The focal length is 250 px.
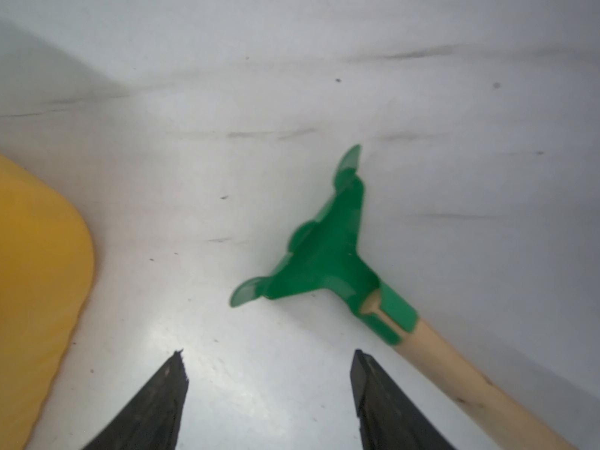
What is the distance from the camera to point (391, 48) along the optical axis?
12.4cm

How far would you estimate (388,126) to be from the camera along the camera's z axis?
0.407ft

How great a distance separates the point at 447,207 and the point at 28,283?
182mm

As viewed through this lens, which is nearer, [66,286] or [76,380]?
[66,286]

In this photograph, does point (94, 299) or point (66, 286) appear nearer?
point (66, 286)

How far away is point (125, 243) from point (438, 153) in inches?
6.55

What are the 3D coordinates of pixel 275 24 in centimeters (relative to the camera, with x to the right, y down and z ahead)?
(-1.3, -9.4, 12.7)

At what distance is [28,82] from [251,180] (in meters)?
0.153

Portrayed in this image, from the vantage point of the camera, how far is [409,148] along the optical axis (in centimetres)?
12.3

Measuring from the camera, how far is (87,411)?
0.135 meters

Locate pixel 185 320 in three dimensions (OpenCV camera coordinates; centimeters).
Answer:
(-6.3, 4.8, 13.0)

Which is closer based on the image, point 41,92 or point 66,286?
point 66,286

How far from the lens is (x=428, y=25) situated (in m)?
0.123

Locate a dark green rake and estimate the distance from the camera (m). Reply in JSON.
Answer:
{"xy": [326, 249], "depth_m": 0.123}

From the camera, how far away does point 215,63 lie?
0.422 ft

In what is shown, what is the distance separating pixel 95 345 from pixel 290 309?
0.385 ft

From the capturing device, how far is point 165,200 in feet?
0.428

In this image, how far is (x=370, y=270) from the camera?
12.4 cm
